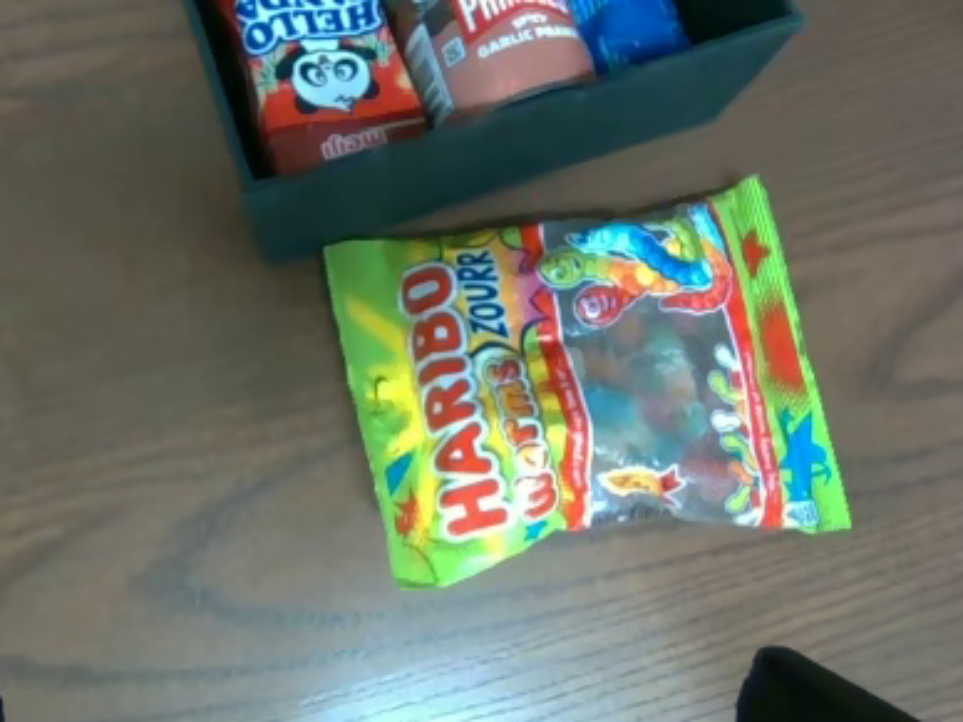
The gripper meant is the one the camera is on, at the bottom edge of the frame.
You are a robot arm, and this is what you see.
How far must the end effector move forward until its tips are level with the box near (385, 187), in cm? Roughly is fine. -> It's 22 cm.
